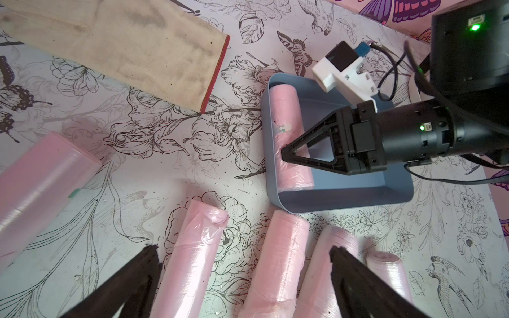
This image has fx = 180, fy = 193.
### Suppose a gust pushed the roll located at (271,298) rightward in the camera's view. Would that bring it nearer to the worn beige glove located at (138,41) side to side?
No.

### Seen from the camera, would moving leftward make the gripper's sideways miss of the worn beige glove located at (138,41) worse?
No.

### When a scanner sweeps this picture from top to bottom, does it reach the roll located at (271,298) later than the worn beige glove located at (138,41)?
Yes.

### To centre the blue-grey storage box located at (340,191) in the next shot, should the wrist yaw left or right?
Right.

